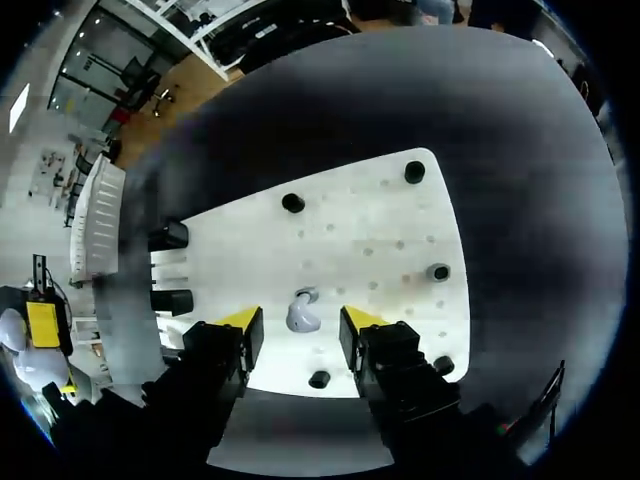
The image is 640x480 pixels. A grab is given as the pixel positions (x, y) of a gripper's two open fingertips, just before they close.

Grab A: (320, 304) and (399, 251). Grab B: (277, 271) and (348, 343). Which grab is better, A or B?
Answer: B

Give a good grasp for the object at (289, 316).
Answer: [[280, 282], [345, 333]]

